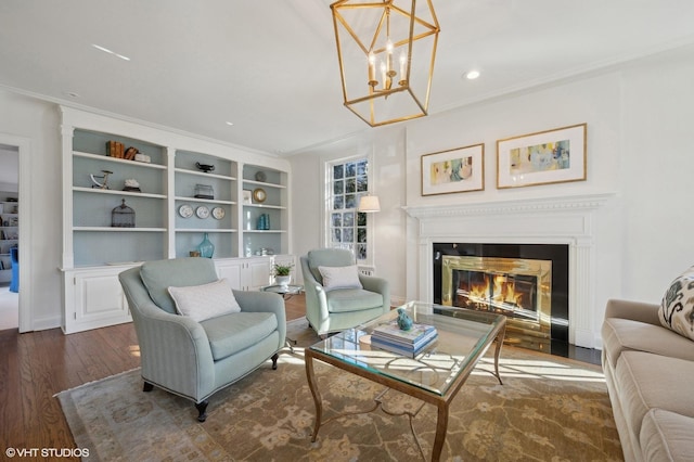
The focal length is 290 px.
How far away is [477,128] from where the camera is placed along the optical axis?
3270mm

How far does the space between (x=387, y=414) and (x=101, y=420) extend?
165 cm

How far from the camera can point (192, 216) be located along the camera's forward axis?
180 inches

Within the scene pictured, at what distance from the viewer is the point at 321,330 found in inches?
108

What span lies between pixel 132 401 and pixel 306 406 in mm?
1111

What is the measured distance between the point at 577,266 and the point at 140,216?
206 inches

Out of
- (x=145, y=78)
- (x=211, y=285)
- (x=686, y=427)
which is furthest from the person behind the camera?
(x=145, y=78)

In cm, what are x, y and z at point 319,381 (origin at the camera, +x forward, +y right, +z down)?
(209, -20, 108)

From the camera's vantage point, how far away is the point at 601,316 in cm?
262

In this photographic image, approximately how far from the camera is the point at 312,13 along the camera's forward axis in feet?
6.33

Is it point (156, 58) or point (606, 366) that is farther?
point (156, 58)

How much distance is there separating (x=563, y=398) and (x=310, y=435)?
160cm

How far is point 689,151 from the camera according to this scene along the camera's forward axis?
2.35 metres

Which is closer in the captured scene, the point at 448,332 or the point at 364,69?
the point at 448,332

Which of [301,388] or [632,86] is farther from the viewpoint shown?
[632,86]

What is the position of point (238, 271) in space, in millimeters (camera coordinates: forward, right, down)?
(4684, -1766, 659)

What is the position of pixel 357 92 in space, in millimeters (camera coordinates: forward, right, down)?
(3014, 107, -1442)

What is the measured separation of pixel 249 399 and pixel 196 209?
3.57 meters

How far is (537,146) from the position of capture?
9.52 ft

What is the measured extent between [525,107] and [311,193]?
11.3ft

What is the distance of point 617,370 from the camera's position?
1417 mm

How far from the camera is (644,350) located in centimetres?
147

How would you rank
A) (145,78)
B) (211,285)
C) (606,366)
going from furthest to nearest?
(145,78) → (211,285) → (606,366)
